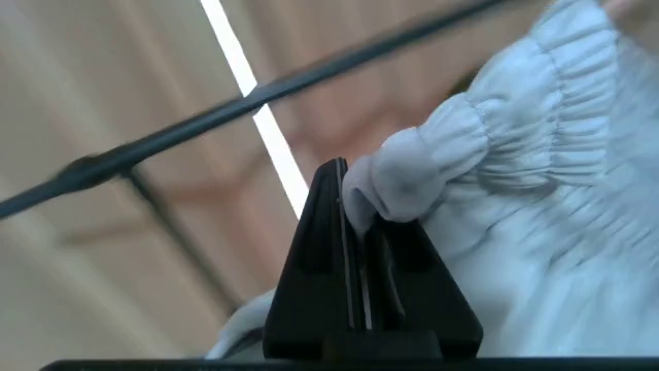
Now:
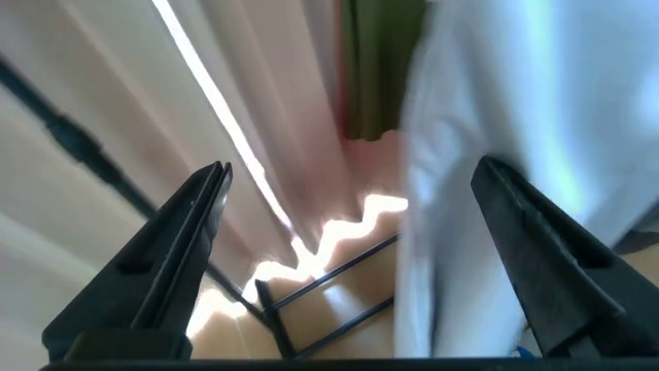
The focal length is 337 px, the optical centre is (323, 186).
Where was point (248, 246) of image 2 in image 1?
out of view
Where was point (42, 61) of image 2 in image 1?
[228, 247]
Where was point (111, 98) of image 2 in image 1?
[264, 265]
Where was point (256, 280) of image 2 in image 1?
out of view
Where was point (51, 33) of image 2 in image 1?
[237, 228]
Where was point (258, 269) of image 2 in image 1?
out of view
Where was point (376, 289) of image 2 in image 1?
out of view
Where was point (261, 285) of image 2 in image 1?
out of view
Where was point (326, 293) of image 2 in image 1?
out of view
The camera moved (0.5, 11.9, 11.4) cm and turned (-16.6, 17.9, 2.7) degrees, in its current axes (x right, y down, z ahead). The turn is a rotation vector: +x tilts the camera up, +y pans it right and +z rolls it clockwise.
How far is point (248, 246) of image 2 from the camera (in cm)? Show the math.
Match in image 1: out of view, so can't triangulate
Depth ≈ 100.9 cm
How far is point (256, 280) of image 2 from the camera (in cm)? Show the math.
Match in image 1: out of view, so can't triangulate
Depth ≈ 113.1 cm
